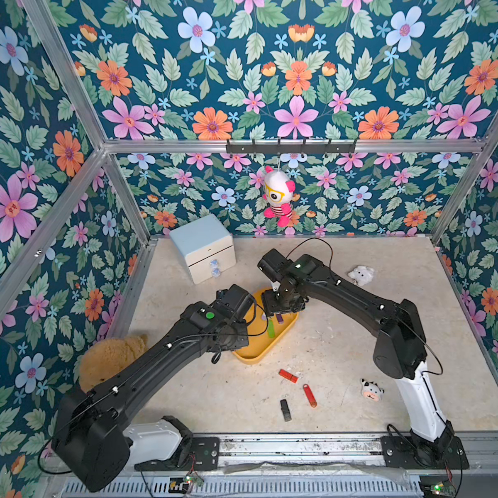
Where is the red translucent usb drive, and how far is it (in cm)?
(310, 396), 84.2 cm
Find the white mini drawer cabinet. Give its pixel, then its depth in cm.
(207, 245), 98.5 cm
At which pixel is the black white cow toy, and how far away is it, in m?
(371, 390), 0.831 m
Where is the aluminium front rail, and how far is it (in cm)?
(299, 465), 73.6 cm
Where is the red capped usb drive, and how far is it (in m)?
(294, 379), 0.866 m
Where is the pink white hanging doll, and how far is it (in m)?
(280, 195), 0.991 m
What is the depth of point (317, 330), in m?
0.968
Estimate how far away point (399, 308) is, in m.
0.554
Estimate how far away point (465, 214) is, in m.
1.086
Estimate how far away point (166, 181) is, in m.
1.068
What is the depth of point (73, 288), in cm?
86.0
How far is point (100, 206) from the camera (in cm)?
98.0
